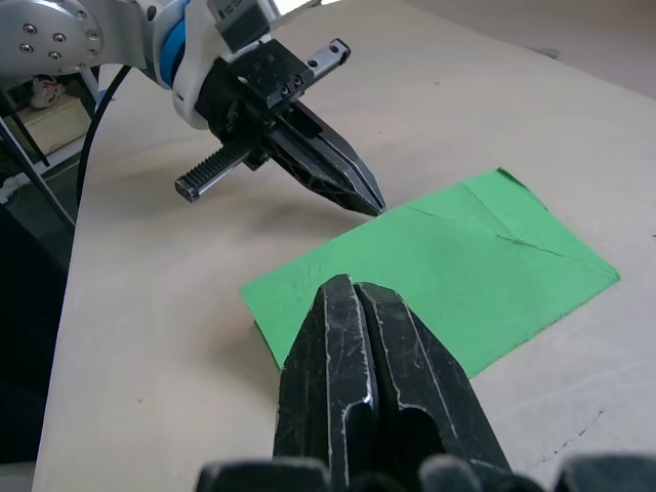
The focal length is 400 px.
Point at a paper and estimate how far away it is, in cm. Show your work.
Position in the image: (475, 253)
Edge pixels: (392, 210), (475, 373)
Apparent size = √((475 − 392)² + (373 − 210)²) = 183 px
Real size ≈ 7.5 cm
Distance from the camera = focal length × real size ÷ apparent size = 400 × 7.5 ÷ 183 = 16.4 cm
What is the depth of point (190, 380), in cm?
15.6
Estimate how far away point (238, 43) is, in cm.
18.2
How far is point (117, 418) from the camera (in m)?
0.15
